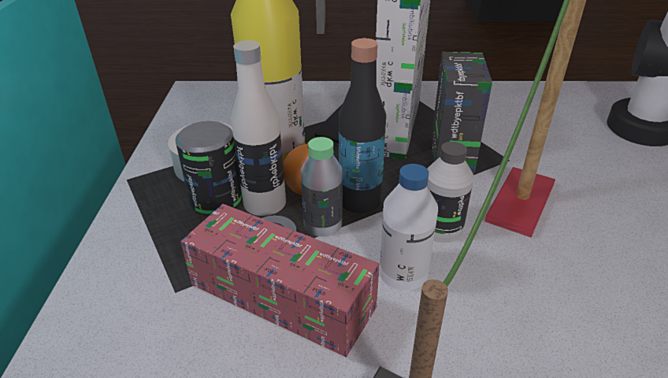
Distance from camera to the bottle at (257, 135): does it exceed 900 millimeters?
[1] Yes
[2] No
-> [2] No
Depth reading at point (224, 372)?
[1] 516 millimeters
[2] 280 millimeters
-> [1] 516 millimeters
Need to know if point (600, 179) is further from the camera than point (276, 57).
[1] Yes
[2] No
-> [1] Yes
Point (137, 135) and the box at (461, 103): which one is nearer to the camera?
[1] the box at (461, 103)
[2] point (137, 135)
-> [1] the box at (461, 103)
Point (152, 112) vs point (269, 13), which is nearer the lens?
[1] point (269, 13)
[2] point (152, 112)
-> [1] point (269, 13)
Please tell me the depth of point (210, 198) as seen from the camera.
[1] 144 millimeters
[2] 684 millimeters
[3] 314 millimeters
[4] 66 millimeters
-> [2] 684 millimeters
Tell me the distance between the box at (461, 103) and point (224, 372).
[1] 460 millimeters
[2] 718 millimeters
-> [1] 460 millimeters
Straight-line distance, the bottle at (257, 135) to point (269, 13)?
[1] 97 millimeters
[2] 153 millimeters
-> [2] 153 millimeters
